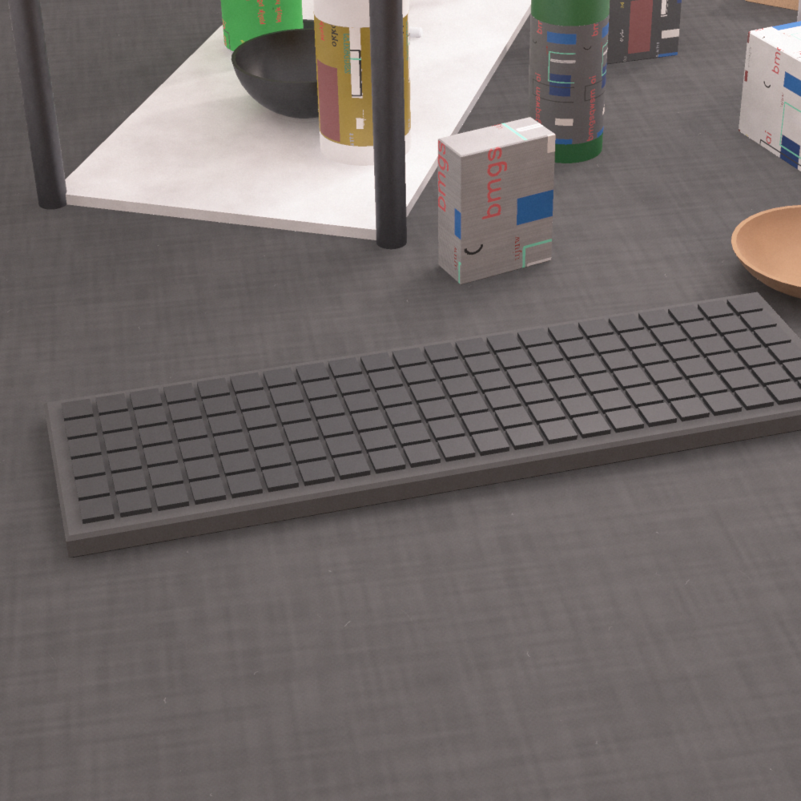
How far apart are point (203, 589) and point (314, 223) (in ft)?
1.234

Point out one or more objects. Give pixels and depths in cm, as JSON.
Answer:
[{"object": "box", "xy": [495, 199], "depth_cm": 105.0}]

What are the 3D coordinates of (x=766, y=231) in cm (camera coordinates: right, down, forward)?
(23.8, -11.0, 109.5)

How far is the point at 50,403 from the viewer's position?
3.082 feet

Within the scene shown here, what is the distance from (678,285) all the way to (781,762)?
41.5 cm

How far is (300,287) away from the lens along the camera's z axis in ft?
3.521

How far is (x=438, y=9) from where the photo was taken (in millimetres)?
1466

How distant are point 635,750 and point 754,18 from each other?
896 mm

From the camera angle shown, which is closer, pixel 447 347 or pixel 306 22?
pixel 447 347

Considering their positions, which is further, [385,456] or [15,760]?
[385,456]

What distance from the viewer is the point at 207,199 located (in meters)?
1.163

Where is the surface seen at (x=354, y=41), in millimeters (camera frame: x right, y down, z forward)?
(-32, -246, 1153)

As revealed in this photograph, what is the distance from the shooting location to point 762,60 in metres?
1.208

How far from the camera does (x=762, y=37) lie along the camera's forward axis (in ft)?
3.955

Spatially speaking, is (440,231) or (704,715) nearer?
(704,715)

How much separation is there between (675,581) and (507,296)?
0.290 meters

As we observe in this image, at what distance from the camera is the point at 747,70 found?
48.37 inches

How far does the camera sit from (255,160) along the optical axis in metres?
1.214
